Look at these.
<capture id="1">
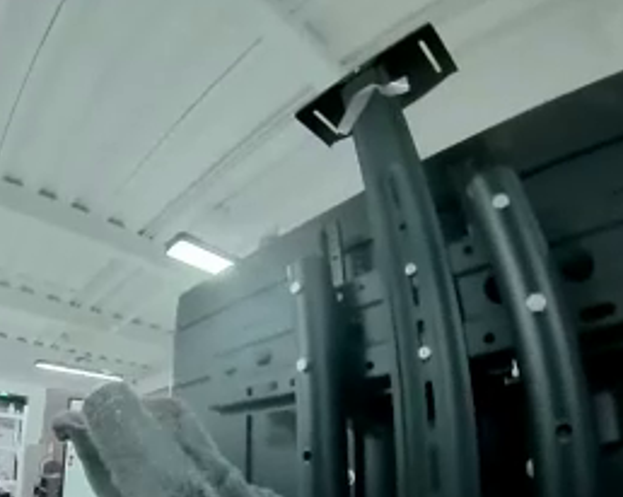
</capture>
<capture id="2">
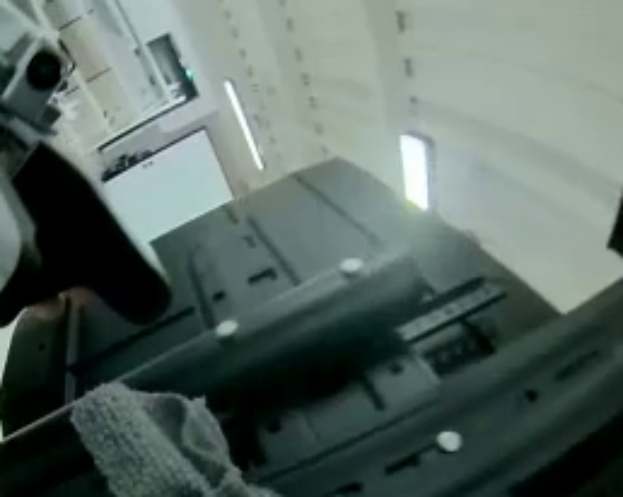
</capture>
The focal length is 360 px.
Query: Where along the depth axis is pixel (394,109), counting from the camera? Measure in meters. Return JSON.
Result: {"result_m": 2.448}
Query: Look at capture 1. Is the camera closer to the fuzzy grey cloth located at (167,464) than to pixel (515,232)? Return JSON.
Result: {"result": true}
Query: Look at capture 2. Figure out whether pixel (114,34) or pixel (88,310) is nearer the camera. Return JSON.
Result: {"result": "pixel (88,310)"}
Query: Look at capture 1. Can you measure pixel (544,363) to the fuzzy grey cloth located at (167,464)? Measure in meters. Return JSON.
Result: {"result_m": 0.264}
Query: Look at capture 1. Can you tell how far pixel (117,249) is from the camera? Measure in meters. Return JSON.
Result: {"result_m": 2.358}
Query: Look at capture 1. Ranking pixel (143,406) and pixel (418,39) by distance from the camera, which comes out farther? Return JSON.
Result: {"result": "pixel (418,39)"}
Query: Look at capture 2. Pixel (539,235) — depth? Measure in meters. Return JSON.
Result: {"result_m": 1.869}
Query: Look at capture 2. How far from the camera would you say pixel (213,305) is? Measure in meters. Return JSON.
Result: {"result_m": 0.330}
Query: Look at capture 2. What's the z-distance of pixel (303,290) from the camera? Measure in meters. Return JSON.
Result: {"result_m": 0.247}
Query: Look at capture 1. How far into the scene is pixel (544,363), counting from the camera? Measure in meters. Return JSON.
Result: {"result_m": 0.244}
